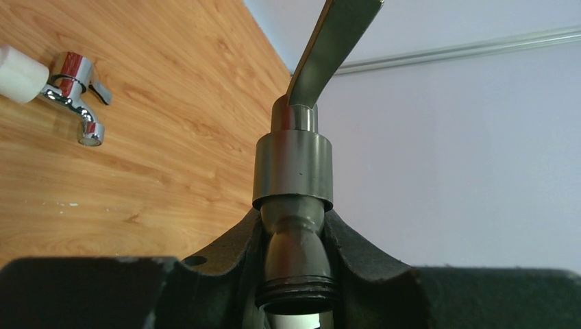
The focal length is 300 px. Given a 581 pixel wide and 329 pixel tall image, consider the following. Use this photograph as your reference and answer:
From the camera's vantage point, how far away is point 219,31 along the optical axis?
0.572m

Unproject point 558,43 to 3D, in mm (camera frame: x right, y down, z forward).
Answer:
(690, -325, 769)

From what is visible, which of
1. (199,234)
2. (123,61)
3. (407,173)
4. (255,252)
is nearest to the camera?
(255,252)

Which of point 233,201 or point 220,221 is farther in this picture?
point 233,201

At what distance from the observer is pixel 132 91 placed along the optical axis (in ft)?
1.221

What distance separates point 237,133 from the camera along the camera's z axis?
0.618 m

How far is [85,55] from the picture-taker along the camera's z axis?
318mm

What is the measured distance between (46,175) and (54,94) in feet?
0.250

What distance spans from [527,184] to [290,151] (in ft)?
2.737

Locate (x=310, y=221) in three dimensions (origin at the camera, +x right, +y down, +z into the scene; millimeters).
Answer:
(5, 18, 97)

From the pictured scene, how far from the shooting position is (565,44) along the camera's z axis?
0.765 metres

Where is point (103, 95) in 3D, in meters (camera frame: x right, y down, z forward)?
(-0.213, -0.080, 0.326)

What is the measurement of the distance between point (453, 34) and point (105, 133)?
2.791 feet

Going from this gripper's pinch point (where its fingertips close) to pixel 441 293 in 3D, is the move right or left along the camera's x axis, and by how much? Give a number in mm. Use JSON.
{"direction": "right", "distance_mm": 18}

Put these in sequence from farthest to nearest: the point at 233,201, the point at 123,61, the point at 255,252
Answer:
the point at 233,201 > the point at 123,61 > the point at 255,252

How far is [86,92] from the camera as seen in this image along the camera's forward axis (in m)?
0.314

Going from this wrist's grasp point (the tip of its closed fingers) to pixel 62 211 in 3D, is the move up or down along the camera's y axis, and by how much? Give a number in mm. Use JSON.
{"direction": "down", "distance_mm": 26}

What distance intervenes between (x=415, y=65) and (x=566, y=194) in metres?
0.501

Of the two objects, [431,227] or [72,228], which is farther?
[431,227]

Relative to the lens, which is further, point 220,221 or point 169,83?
point 220,221

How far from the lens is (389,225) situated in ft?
2.601

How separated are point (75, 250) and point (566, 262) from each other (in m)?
0.911

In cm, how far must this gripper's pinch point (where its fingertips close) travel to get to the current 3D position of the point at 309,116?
5.1

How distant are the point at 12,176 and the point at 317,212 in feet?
0.960

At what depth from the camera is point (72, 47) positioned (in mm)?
304

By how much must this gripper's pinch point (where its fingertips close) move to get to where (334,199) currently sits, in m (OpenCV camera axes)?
(0.114, 0.076, 0.708)

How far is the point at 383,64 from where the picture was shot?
2.957ft
